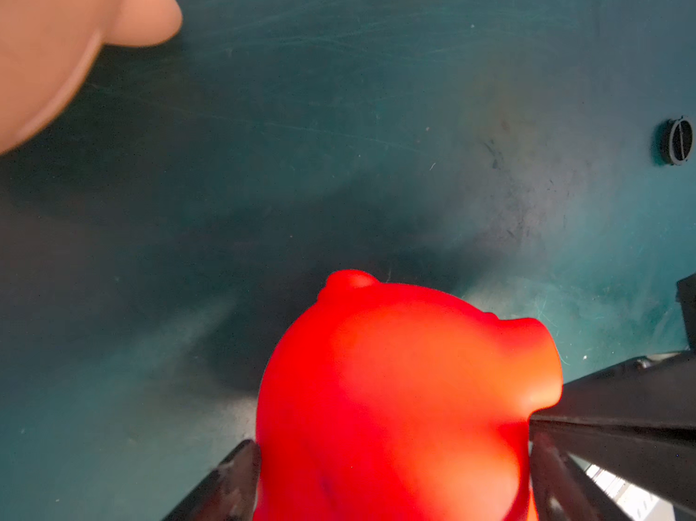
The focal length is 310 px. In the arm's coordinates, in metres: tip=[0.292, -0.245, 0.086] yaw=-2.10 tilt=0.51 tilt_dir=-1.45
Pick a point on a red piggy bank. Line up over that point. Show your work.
Red piggy bank: at (401, 387)
Spot straight below the gripper: (394, 429)
Error right in the picture: about 0.001 m
Error up in the picture: about 0.014 m
Picture right, in the arm's axes = (cos(yaw), sin(yaw)) = (cos(-2.10), sin(-2.10)) = (-0.505, -0.863)
Picture up, in the arm's axes = (-sin(yaw), cos(yaw)) = (0.863, -0.505)
Move = error right * picture right + error up * picture up = 0.001 * (-0.505, -0.863) + 0.014 * (0.863, -0.505) = (0.012, -0.008) m
Target = tip + move = (0.292, -0.245) + (0.012, -0.008) = (0.304, -0.253) m
Length of the move = sqrt(0.012^2 + (-0.008)^2) = 0.014 m
Lined up already (within 0.02 m)? 0.014 < 0.02, so yes
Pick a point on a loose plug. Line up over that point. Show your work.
Loose plug: at (677, 140)
Spot straight below the gripper: (394, 429)
Error right in the picture: about 0.276 m
Error up in the picture: about 0.105 m
Picture right, in the arm's axes = (cos(yaw), sin(yaw)) = (cos(-2.10), sin(-2.10)) = (-0.505, -0.863)
Picture up, in the arm's axes = (-sin(yaw), cos(yaw)) = (0.863, -0.505)
Move = error right * picture right + error up * picture up = 0.276 * (-0.505, -0.863) + 0.105 * (0.863, -0.505) = (-0.049, -0.291) m
Target = tip + move = (0.292, -0.245) + (-0.049, -0.291) = (0.243, -0.536) m
Length of the move = sqrt((-0.049)^2 + (-0.291)^2) = 0.295 m
Lined up already (within 0.02 m)? 0.295 >= 0.02, so no
